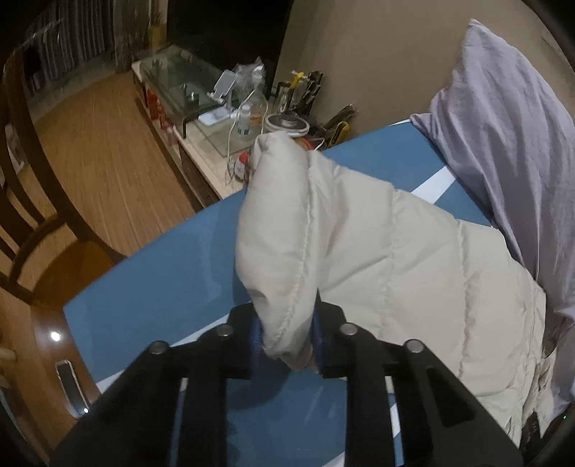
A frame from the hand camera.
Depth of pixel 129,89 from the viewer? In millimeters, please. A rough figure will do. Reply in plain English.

Pixel 129,89 sits 1481 mm from the camera.

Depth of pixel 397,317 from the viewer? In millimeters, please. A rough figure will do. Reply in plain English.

Pixel 397,317 sits 131 mm from the camera.

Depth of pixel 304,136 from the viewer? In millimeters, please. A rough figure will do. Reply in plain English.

Pixel 304,136 sits 647 mm from the camera.

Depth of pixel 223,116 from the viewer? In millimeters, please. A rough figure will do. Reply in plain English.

Pixel 223,116 sits 609 mm from the camera.

